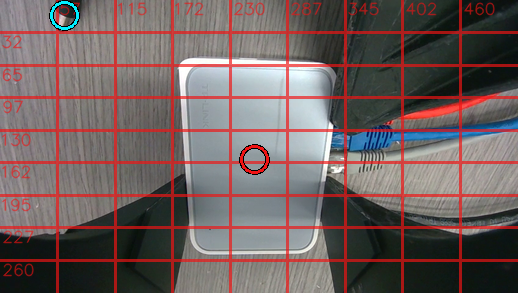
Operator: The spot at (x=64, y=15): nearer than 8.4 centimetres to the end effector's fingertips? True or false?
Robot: False
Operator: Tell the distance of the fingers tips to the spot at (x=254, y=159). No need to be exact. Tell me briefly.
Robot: The gap between the jaw tips and the spot at (x=254, y=159) is about 3 centimetres.
